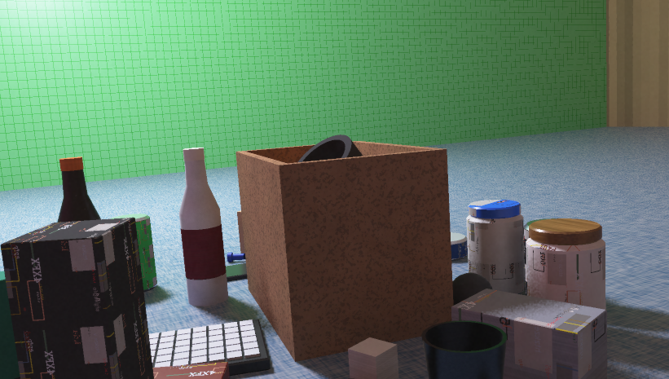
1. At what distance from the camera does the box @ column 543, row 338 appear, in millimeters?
533
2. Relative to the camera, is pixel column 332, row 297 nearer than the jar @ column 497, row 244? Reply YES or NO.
YES
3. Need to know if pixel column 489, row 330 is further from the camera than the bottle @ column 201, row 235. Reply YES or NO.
NO
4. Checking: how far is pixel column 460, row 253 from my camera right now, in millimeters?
1025
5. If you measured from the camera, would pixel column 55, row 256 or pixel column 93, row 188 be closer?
pixel column 55, row 256
